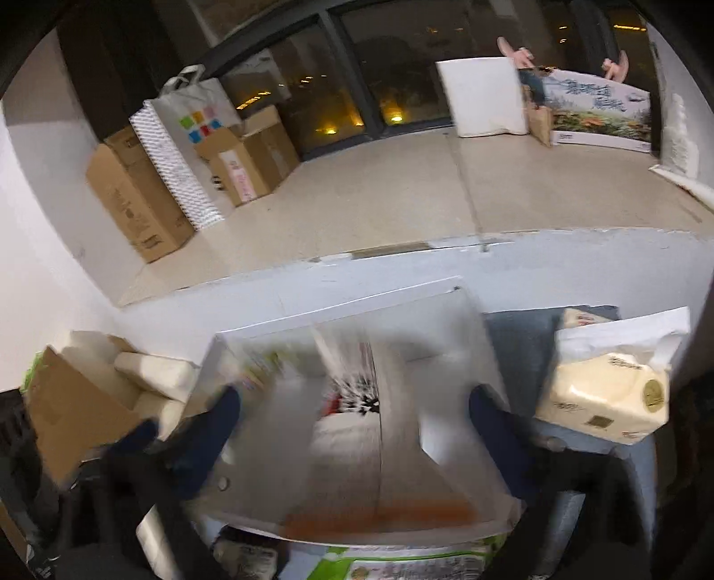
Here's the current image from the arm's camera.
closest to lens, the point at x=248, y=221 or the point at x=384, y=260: The point at x=384, y=260
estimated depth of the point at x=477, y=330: 20 cm
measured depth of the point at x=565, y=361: 17 cm
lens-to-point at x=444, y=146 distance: 46 cm
